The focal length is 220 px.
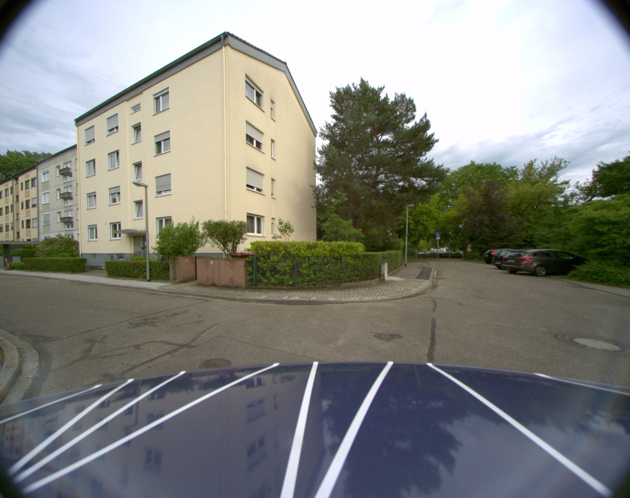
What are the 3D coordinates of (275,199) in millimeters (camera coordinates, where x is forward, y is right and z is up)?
(15587, -2903, 3641)

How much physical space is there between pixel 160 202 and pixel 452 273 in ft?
65.4

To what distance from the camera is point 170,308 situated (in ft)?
20.9

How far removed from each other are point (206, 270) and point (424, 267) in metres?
16.3

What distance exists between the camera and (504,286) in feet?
31.6

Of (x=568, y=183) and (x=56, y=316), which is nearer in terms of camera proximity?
(x=56, y=316)

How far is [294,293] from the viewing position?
7.63m

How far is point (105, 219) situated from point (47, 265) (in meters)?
4.66

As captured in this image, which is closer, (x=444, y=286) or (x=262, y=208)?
(x=444, y=286)

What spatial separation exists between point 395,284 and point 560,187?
28.7 metres

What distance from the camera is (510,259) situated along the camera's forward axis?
13.0 meters

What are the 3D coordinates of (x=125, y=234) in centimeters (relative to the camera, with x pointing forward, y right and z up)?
(1588, -1366, 119)

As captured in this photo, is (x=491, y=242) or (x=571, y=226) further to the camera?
(x=491, y=242)

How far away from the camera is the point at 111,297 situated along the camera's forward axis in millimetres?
7861

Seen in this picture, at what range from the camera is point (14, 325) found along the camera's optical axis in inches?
199

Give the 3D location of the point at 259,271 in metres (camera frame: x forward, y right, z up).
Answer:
(7.84, -2.01, -0.70)

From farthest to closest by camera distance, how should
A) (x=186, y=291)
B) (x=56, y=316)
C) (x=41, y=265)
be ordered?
(x=41, y=265) > (x=186, y=291) > (x=56, y=316)

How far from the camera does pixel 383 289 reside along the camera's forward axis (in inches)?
333

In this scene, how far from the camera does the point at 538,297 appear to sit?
289 inches

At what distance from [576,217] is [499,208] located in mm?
15488

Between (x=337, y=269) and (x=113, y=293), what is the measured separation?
29.9 feet

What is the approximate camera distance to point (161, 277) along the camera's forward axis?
9.96 meters

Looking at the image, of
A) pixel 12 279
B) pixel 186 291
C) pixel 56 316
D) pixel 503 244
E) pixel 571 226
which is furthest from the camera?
pixel 503 244
